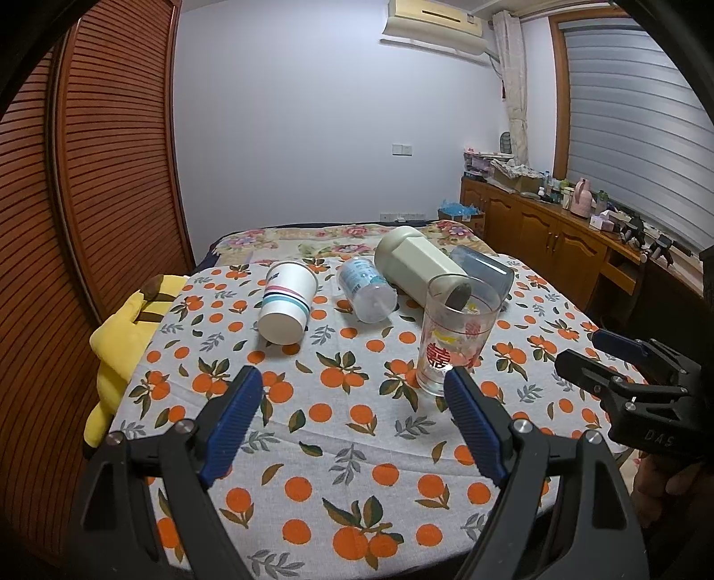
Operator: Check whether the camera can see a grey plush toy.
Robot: no
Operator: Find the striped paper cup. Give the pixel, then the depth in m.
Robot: <288, 307>, 0.3 meters
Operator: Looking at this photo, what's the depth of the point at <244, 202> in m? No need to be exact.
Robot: 1.9
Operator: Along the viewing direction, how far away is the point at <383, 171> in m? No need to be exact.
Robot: 2.0
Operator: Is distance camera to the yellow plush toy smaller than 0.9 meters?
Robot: yes
